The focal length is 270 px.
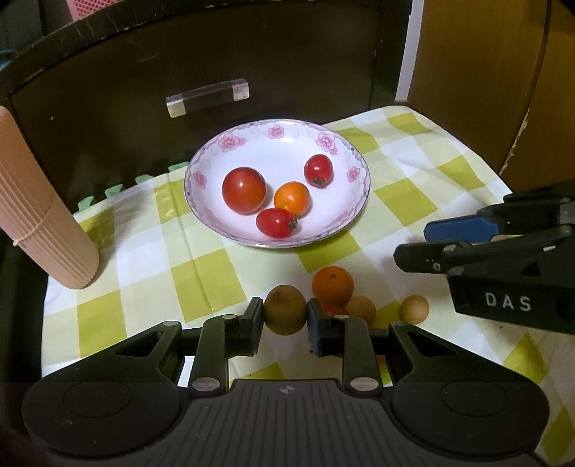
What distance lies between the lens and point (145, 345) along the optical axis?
82 millimetres

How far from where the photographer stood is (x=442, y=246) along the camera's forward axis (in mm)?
129

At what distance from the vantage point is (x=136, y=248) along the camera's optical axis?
9.68 inches

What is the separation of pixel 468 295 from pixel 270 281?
0.16 meters

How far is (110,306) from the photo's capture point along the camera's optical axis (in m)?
0.21

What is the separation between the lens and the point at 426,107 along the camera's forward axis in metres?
0.77

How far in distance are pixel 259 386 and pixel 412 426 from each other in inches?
1.49

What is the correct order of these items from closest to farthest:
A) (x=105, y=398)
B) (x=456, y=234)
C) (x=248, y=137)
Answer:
(x=105, y=398) < (x=456, y=234) < (x=248, y=137)

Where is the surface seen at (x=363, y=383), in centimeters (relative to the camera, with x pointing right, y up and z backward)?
(2.0, -3.6, -6.1)

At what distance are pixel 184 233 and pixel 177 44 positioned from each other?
202 mm

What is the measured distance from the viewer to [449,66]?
590 mm

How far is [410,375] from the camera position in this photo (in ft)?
0.20

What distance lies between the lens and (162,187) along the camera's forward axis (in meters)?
0.29

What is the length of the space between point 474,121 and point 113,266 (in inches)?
36.18

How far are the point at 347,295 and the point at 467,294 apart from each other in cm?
11.4

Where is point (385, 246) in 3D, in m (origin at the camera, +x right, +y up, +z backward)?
(0.095, -0.003, -0.248)

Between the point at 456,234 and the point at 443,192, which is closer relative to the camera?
the point at 456,234

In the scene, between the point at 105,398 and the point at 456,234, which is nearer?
the point at 105,398

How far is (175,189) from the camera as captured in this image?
289 millimetres

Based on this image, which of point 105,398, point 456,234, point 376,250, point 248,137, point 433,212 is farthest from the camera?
point 248,137

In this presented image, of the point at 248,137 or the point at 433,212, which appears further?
the point at 248,137

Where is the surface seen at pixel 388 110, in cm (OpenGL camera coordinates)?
(15.9, 20.8, -36.2)

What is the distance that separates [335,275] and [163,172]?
0.841 ft
